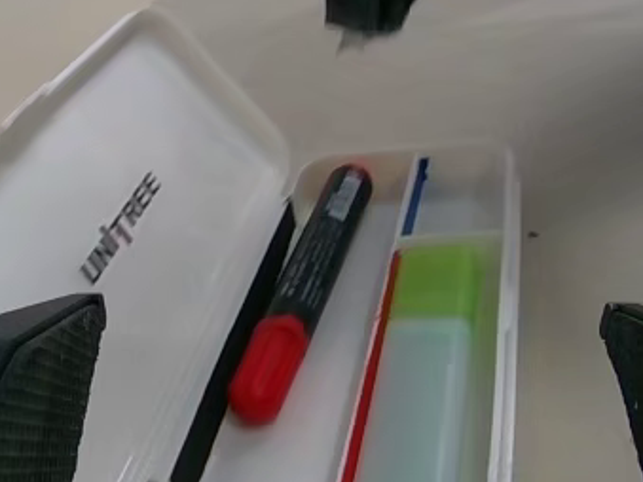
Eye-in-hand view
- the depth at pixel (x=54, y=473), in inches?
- 3.2 inches
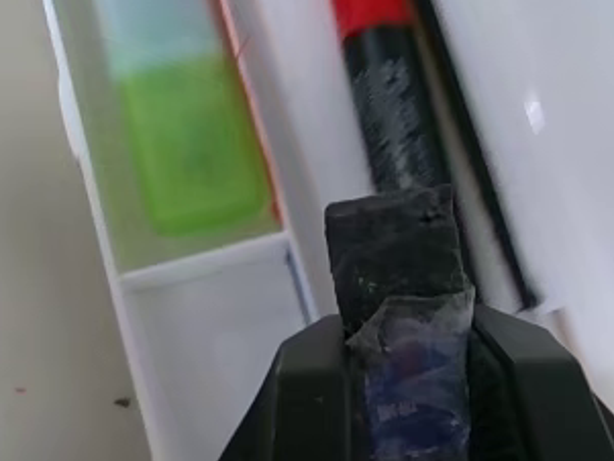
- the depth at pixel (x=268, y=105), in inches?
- 7.6 inches
